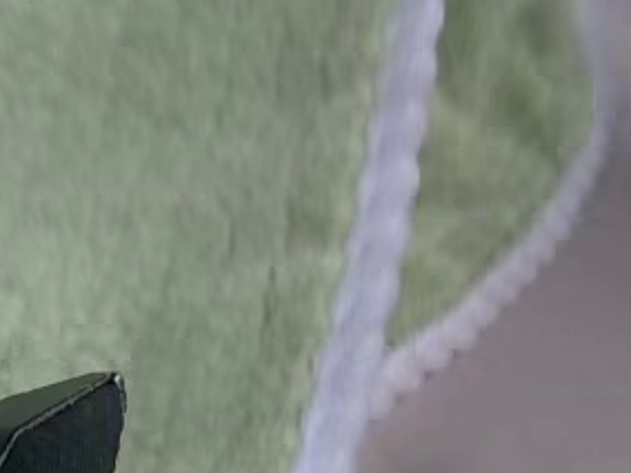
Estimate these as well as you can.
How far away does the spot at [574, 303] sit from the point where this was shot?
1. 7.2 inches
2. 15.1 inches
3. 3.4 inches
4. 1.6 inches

1

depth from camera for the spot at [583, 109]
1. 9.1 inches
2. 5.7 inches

1

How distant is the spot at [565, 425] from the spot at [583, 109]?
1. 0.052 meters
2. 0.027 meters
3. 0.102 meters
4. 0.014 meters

3

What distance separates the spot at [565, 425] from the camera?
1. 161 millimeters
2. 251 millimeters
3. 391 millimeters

1

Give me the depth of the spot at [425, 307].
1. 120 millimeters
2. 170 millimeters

2

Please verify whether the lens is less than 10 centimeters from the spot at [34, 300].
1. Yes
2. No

2

